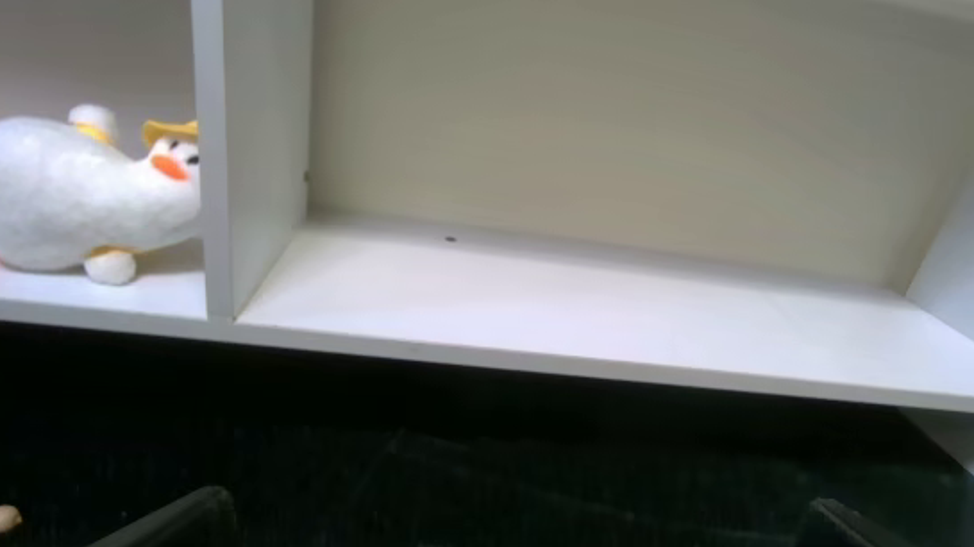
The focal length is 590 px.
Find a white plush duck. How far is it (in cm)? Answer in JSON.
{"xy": [68, 204], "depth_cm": 27.7}
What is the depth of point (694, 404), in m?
0.47
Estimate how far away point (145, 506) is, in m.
0.30
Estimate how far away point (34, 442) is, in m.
0.32
